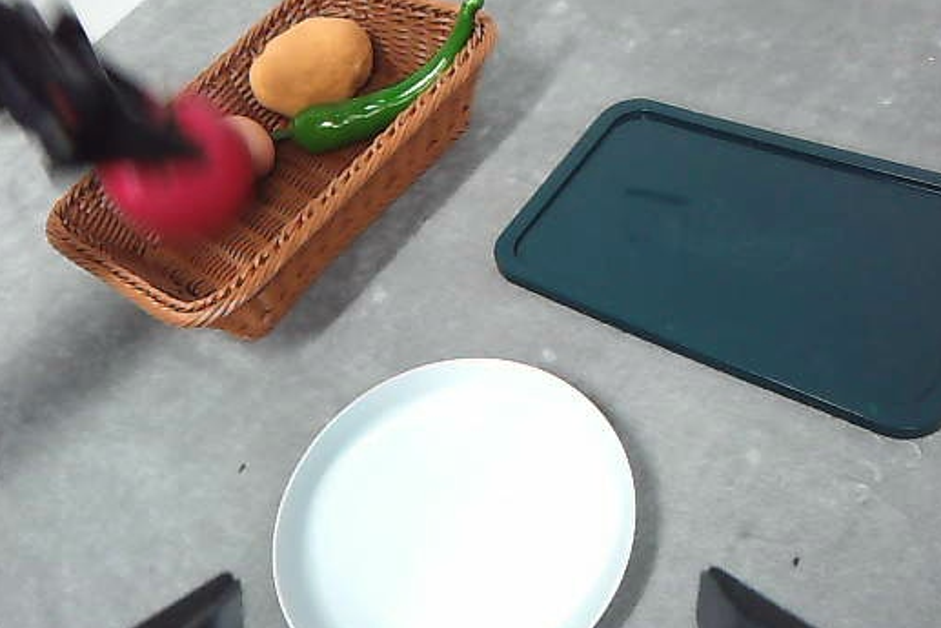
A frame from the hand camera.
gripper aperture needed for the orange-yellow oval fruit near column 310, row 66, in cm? 5.9
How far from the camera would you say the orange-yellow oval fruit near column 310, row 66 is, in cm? 57.5
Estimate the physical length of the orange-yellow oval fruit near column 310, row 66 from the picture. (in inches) 3.6
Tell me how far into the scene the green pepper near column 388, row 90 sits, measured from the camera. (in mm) 557
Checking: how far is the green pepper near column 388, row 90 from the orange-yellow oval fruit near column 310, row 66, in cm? 6.3
